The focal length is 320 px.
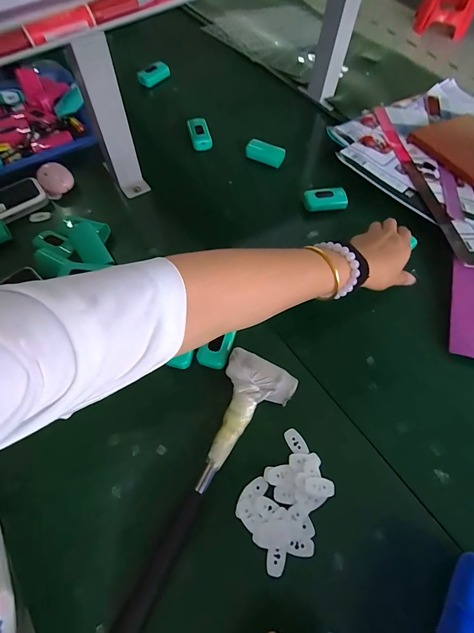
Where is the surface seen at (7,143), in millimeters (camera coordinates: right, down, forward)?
(-388, -293, 536)

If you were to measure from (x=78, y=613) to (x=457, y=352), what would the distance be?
520mm

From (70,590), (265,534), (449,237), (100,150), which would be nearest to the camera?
(265,534)

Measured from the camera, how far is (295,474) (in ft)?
1.052

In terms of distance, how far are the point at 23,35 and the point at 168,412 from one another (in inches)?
16.94

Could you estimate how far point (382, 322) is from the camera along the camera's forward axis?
0.443 m

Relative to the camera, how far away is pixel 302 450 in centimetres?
33.7

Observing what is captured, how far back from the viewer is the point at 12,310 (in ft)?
0.566

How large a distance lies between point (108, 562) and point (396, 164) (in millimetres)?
711

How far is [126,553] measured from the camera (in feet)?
1.222

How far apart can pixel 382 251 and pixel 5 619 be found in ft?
1.569

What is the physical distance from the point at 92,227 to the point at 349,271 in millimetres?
360

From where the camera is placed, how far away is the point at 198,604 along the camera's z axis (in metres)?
0.341

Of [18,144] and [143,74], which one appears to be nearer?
[18,144]

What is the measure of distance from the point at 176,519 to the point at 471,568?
31.1 centimetres

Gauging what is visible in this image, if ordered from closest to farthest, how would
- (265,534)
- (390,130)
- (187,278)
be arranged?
(187,278) → (265,534) → (390,130)

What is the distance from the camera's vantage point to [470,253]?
0.446m

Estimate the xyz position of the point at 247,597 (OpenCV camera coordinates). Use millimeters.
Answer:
(12, 304, 342)

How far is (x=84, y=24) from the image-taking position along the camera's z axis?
11.63 inches

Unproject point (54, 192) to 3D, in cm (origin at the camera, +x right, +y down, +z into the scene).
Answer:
(-28.8, -19.6, 49.7)

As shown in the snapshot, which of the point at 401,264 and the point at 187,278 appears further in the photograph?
the point at 401,264

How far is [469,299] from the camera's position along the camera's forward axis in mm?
421

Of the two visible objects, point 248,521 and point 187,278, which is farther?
point 248,521
